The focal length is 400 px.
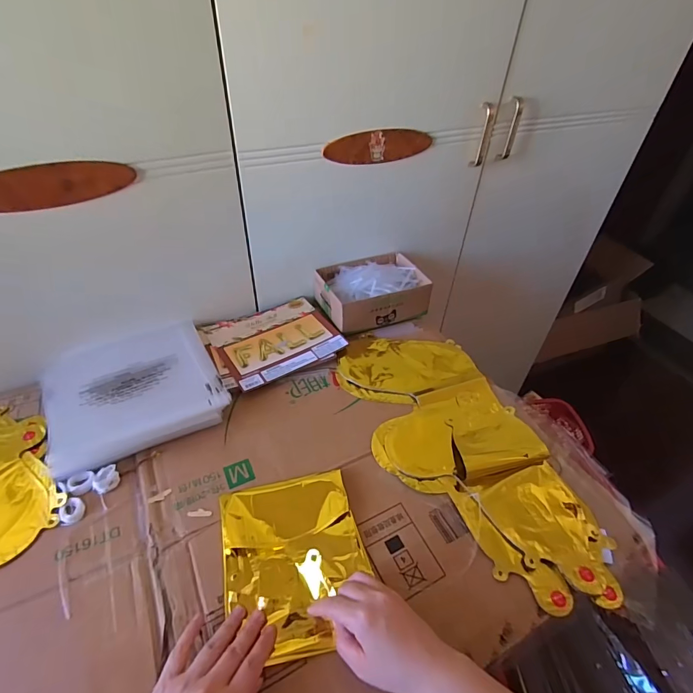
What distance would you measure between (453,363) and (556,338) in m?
1.31

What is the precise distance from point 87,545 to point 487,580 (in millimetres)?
438

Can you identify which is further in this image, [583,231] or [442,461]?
[583,231]

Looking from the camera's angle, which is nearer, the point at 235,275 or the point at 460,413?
the point at 460,413

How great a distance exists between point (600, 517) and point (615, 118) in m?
0.96

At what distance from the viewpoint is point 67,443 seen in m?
0.51

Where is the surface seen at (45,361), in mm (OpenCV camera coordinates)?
(-435, 22, 584)

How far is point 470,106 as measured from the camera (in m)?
0.72

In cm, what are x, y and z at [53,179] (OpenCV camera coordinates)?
(-34.8, -19.9, 47.9)

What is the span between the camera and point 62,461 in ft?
1.63

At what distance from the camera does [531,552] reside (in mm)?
456

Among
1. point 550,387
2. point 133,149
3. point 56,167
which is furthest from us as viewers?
point 550,387

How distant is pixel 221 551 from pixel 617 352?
1.93 m

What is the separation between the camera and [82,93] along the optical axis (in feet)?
1.86

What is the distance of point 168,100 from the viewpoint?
63.2 cm

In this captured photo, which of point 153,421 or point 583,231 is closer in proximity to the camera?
point 153,421

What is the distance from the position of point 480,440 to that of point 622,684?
16.93 inches

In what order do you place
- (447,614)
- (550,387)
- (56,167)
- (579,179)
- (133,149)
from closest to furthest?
(447,614)
(56,167)
(133,149)
(579,179)
(550,387)

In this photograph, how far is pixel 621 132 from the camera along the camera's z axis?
970mm

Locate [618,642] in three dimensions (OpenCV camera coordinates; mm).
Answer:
(421, 458, 625)

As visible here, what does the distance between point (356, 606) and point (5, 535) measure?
387 millimetres

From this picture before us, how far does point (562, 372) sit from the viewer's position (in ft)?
6.34

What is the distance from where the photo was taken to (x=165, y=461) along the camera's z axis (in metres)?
0.52
